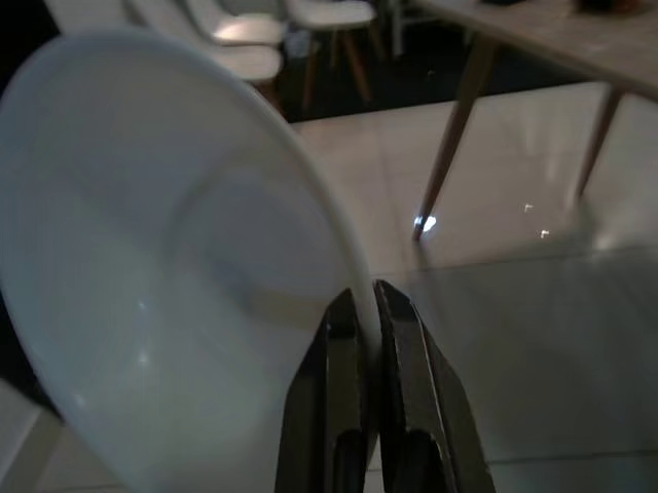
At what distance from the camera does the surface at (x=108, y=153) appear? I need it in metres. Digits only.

0.127

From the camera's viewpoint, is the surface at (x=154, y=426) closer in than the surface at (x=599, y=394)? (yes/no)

yes

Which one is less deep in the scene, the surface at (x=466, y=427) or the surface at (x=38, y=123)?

surface at (x=466, y=427)

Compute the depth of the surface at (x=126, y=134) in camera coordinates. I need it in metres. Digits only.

0.120

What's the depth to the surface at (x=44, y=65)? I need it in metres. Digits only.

0.103

